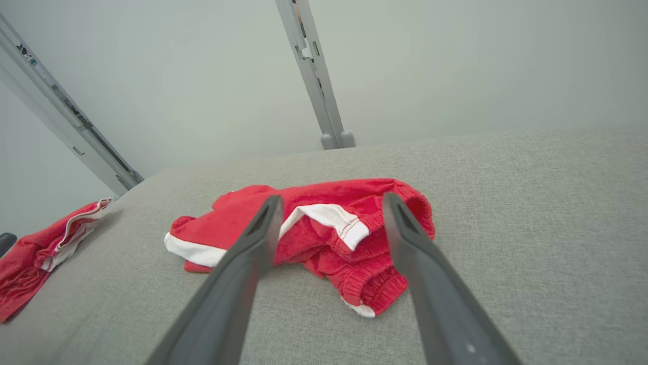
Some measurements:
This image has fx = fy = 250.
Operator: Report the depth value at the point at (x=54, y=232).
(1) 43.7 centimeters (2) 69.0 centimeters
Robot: 1
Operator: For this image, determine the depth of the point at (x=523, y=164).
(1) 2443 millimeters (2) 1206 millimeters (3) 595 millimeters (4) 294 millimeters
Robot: 4
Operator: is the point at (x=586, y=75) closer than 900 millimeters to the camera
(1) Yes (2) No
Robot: 1
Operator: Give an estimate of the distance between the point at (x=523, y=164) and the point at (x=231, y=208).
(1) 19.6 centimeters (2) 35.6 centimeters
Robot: 2
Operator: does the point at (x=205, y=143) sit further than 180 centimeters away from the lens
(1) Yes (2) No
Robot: 2
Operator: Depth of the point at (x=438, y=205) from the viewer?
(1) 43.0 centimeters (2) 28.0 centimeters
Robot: 2
